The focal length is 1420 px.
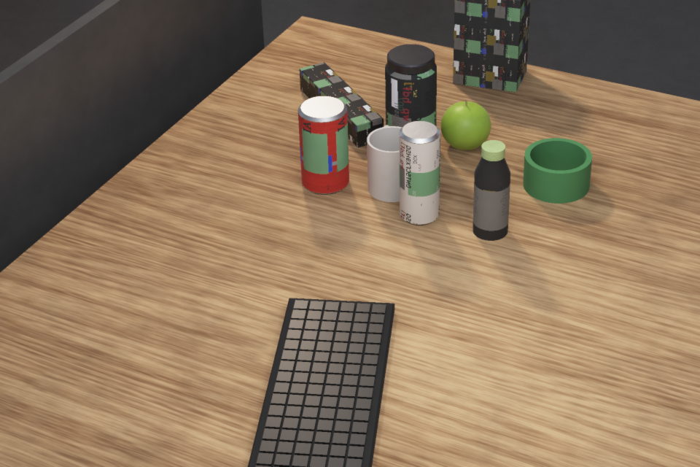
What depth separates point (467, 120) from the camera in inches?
78.44

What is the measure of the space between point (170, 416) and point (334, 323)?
23.0 cm

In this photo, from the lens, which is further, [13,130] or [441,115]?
[441,115]

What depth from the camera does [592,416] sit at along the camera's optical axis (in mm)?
1574

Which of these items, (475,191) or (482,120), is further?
(482,120)

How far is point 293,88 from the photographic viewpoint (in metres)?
2.19

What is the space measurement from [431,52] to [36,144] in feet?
1.84

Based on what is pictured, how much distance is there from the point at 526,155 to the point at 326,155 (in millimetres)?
273

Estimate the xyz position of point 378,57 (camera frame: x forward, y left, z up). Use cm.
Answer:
(227.1, -4.5, 28.1)

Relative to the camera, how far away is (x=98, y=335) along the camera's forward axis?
1.71 meters

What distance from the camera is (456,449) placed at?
5.043ft

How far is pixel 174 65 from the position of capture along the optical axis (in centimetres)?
223.9

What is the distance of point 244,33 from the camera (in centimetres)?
241.4

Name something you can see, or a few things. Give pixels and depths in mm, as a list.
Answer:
- can [324, 144]: 1899 mm

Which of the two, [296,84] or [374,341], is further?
[296,84]

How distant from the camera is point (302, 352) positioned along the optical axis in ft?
5.41

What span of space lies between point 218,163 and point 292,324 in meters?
0.41

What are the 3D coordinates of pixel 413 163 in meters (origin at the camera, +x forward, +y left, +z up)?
(1.825, -0.081, 0.090)
